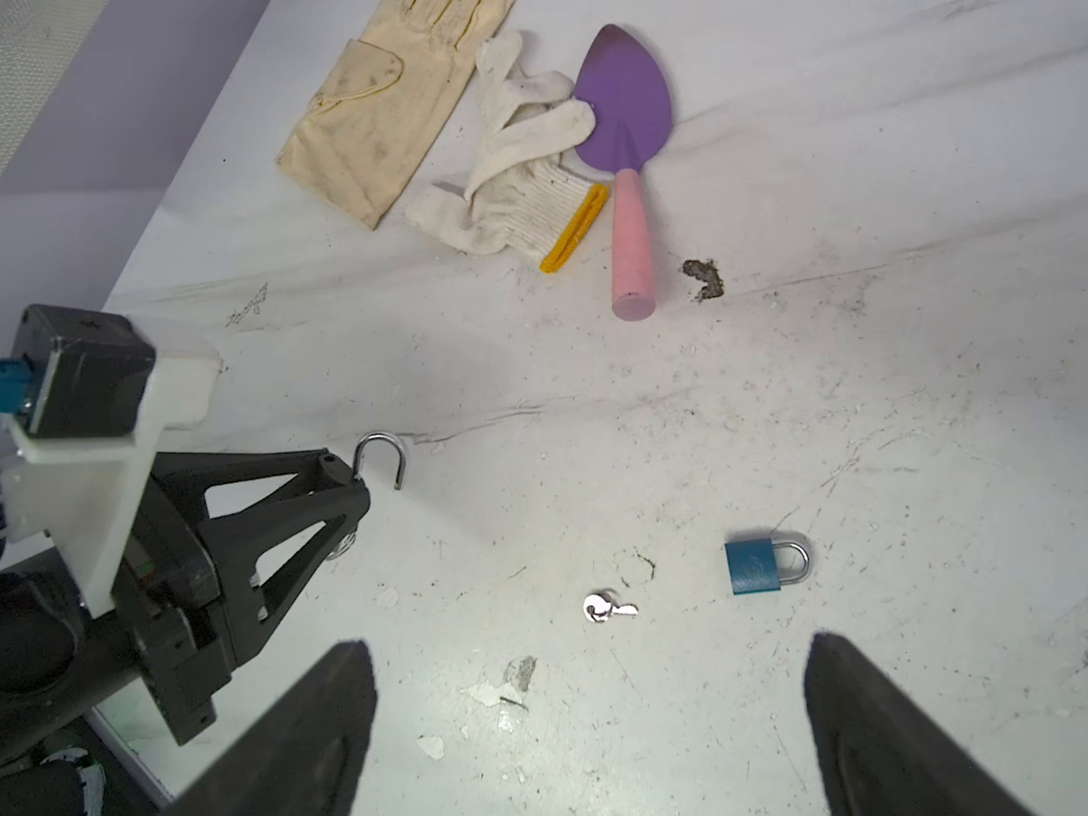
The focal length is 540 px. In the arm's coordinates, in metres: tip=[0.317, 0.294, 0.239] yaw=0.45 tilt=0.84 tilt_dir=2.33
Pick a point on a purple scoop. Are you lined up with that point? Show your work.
Purple scoop: pixel (621, 82)
Going straight down, the gripper lands at: (704, 585)
Gap right in the image ≈ -0.032 m
Gap up in the image ≈ 0.312 m
Image right, in the arm's axes = (cos(yaw), sin(yaw)) = (cos(0.45), sin(0.45)) = (0.900, 0.435)
Image up, in the arm's axes = (-sin(yaw), cos(yaw)) = (-0.435, 0.900)
Move = gap right × image right + gap up × image up = -0.032 × (0.900, 0.435) + 0.312 × (-0.435, 0.900) = (-0.165, 0.267) m
New position = tip + move = (0.317, 0.294) + (-0.165, 0.267) = (0.152, 0.561) m
Distance to move = √((-0.165)² + 0.267²) = 0.314 m
Lined up (within 0.02 m)? 0.314 ≥ 0.02, so no
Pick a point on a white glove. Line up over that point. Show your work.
White glove: pixel (520, 201)
Going straight down, the gripper lands at: (704, 585)
Gap right in the image ≈ -0.109 m
Gap up in the image ≈ 0.240 m
Image right, in the arm's axes = (cos(yaw), sin(yaw)) = (cos(0.45), sin(0.45)) = (0.900, 0.435)
Image up, in the arm's axes = (-sin(yaw), cos(yaw)) = (-0.435, 0.900)
Move = gap right × image right + gap up × image up = -0.109 × (0.900, 0.435) + 0.240 × (-0.435, 0.900) = (-0.203, 0.169) m
New position = tip + move = (0.317, 0.294) + (-0.203, 0.169) = (0.114, 0.463) m
Distance to move = √((-0.203)² + 0.169²) = 0.264 m
Lined up before the move (within 0.02 m)? 0.264 ≥ 0.02, so no
